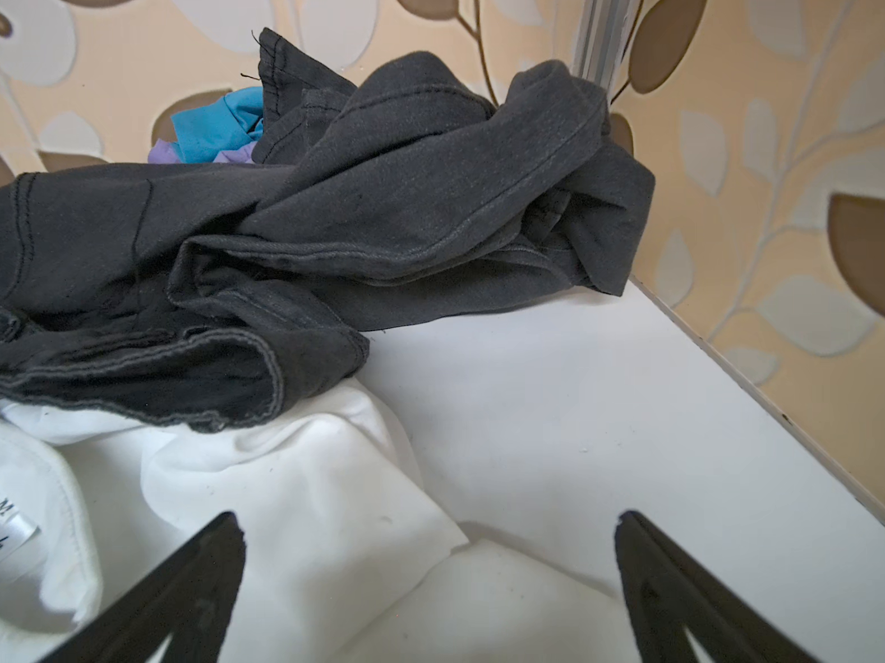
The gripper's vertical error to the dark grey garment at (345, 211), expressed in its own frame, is 5.1 cm up.
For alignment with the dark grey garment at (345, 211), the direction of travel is left.
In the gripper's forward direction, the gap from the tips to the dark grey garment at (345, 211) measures 11.4 cm.
